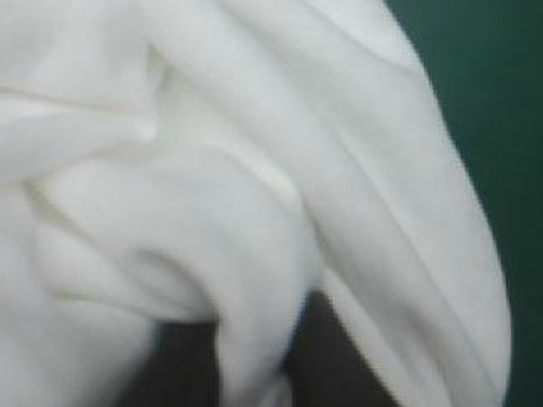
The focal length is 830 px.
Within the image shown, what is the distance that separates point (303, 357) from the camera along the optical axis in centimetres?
9.8

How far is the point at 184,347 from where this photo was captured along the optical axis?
99 millimetres

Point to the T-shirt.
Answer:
(59,22)

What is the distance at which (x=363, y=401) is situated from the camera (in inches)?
3.48

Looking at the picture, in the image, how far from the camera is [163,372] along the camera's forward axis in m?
0.094
